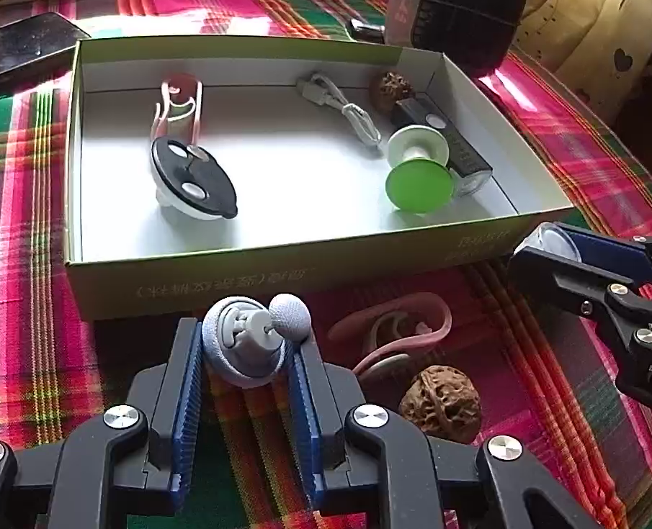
The depth of the spot at pixel (99, 62) is 0.194 metres.
Looking at the spot at pixel (550, 310) and the spot at pixel (552, 111), the one further back is the spot at pixel (552, 111).
From the lens, the spot at pixel (269, 193) is about 0.201 metres away.
Seen from the camera, the spot at pixel (310, 73) lies at a depth of 0.256 metres.
From where the picture was taken, the spot at pixel (588, 139) is about 0.377 metres away.
The depth at the spot at pixel (421, 389) is 0.146 metres.
The distance separating the spot at pixel (550, 310) and the spot at pixel (552, 111) is roughly 0.264 metres.
